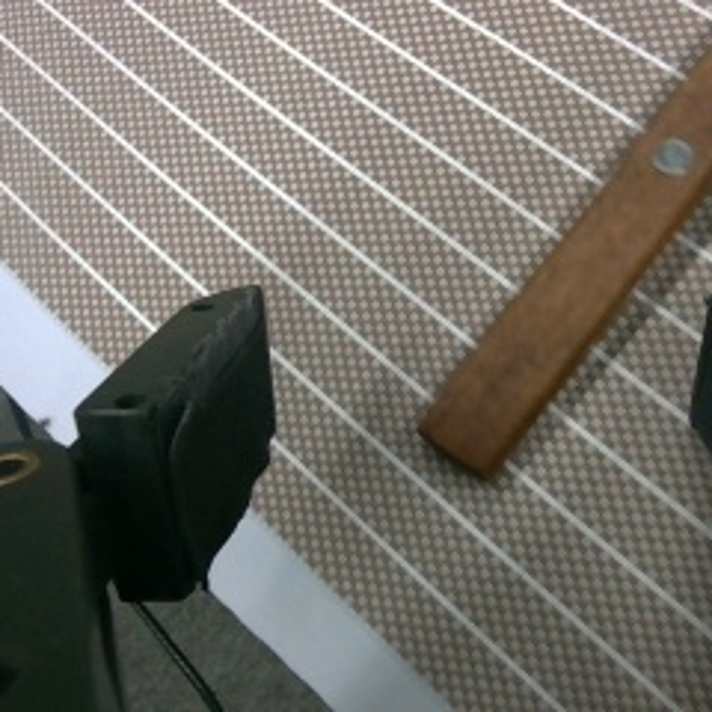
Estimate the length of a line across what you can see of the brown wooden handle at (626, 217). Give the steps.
Real size ≈ 1.3 cm
Edge pixels: (599, 196), (663, 245)
Apparent size = √((663 - 599)² + (245 - 196)²) = 81 px
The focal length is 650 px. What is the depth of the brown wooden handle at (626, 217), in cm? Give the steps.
Distance from the camera = focal length · real size / apparent size = 650 · 1.3 / 81 = 10.4 cm
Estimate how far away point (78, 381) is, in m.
0.132
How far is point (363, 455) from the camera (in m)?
0.119
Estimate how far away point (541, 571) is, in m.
0.110
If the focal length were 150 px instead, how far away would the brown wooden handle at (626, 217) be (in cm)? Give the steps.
Distance from the camera = focal length · real size / apparent size = 150 · 1.3 / 81 = 2.4 cm
